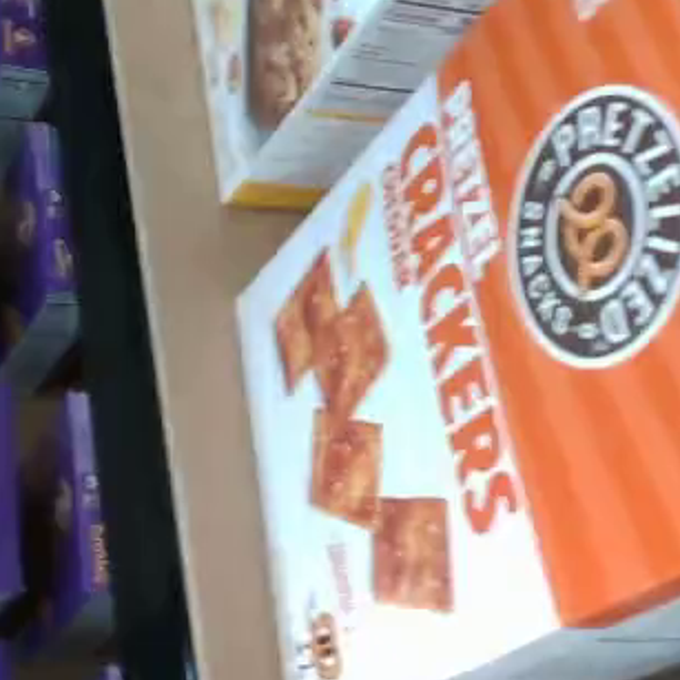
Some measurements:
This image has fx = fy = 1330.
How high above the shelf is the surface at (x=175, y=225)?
0 millimeters.
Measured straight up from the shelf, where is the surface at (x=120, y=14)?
0 millimeters.
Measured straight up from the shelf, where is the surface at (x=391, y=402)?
88 millimeters.
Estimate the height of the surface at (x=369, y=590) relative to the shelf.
59 millimeters.
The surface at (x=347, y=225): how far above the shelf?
80 millimeters.
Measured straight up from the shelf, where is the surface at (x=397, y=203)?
106 millimeters.
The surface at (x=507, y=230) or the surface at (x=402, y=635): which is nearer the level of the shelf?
The surface at (x=402, y=635).
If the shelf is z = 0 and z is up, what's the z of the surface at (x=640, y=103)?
193 millimeters.
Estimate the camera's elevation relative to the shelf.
358 millimeters.
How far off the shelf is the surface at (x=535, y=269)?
153 millimeters.
